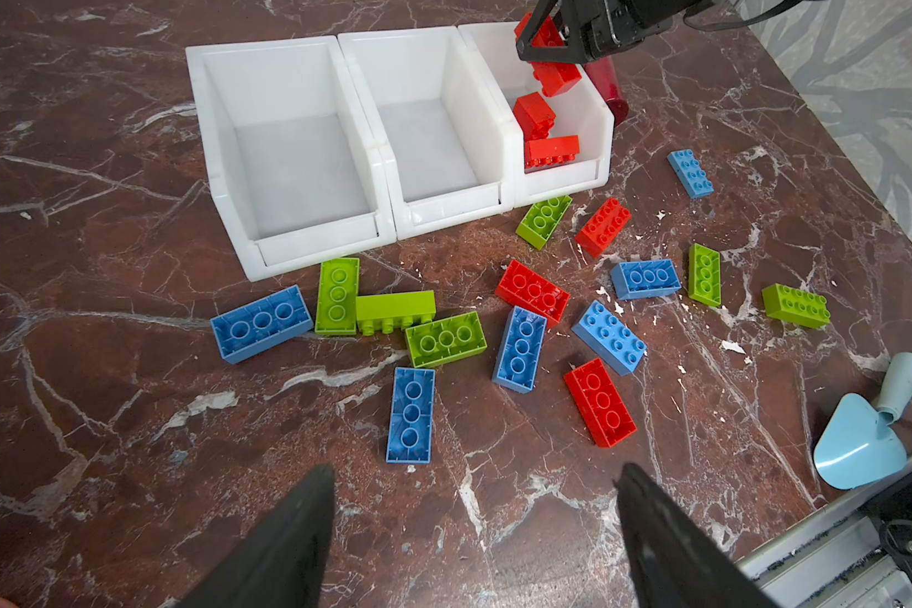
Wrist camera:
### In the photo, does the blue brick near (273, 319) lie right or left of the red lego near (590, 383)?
left

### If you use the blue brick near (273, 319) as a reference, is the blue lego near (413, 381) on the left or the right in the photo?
right

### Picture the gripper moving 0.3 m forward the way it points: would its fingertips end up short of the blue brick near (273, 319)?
no

